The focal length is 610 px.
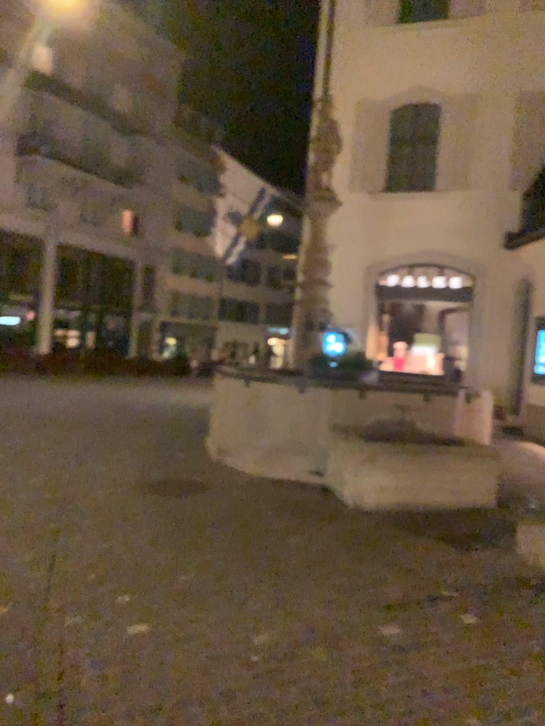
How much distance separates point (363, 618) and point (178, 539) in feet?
5.44

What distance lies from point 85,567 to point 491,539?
3.10m

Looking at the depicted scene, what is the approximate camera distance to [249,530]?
4840 millimetres

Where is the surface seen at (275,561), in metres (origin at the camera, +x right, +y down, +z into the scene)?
(0.03, 1.43, 4.24)

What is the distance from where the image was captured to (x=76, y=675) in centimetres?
280

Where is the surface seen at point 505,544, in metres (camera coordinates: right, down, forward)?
(1.81, 1.47, 4.77)

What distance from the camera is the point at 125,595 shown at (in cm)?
361

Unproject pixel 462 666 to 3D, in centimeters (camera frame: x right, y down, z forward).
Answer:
(94, 152, 300)

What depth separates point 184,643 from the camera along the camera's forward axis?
3088mm

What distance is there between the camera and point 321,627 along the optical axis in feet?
10.9

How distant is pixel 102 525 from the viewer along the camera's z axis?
4.72 meters

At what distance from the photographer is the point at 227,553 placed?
4.36 meters

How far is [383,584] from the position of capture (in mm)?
3934

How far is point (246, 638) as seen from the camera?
3164 mm
